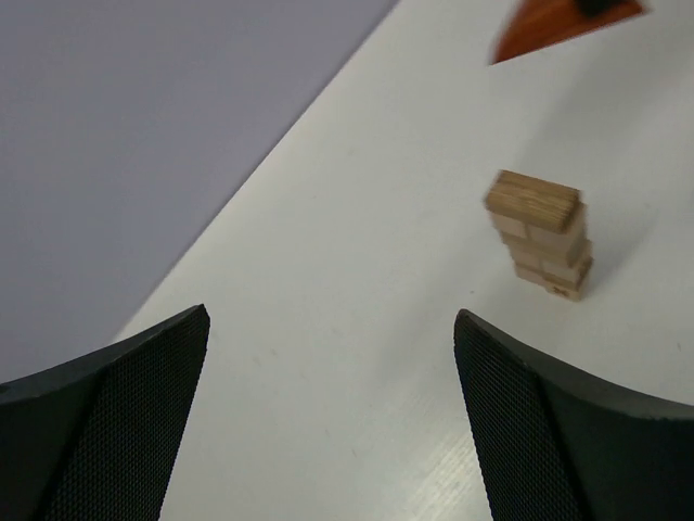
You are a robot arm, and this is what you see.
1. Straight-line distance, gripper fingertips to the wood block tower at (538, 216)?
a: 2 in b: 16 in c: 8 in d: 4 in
c
